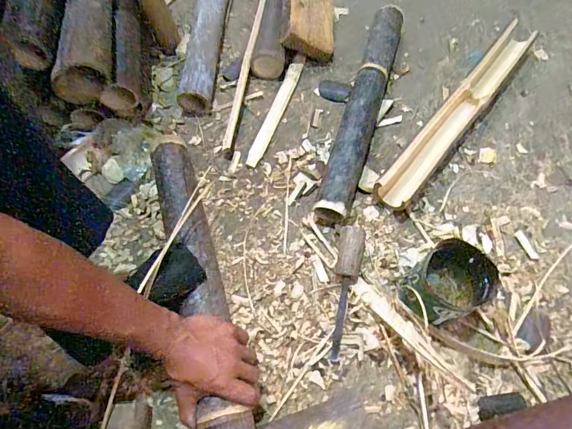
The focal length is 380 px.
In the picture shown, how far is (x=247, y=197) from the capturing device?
0.701 metres

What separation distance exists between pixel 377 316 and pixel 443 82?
508 mm

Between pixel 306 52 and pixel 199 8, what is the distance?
9.65 inches

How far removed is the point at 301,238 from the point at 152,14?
559 mm

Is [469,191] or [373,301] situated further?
[469,191]

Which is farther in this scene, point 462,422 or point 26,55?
point 26,55

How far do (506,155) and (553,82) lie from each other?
216 millimetres

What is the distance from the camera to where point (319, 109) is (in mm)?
774

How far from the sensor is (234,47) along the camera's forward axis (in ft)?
2.764

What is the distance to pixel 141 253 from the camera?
2.116 ft

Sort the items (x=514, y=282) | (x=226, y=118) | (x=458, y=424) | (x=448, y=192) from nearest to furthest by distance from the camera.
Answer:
(x=458, y=424), (x=514, y=282), (x=448, y=192), (x=226, y=118)

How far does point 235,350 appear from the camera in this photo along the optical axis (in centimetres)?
50.6

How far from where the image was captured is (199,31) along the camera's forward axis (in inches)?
32.67

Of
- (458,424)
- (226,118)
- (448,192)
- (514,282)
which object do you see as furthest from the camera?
(226,118)

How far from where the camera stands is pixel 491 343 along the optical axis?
0.581 metres

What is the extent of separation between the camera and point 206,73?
73.9 centimetres

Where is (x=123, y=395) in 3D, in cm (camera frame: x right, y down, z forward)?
(-24.0, 26.6, 55.6)

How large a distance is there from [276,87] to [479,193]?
0.454m

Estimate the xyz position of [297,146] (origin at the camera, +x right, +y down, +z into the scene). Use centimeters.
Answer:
(2.3, -13.3, 74.2)

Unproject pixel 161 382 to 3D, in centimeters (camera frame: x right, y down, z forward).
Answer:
(-18.8, 25.5, 57.1)

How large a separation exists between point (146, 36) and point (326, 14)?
15.30 inches

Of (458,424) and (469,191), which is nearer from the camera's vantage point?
(458,424)

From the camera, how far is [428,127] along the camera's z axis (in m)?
0.683
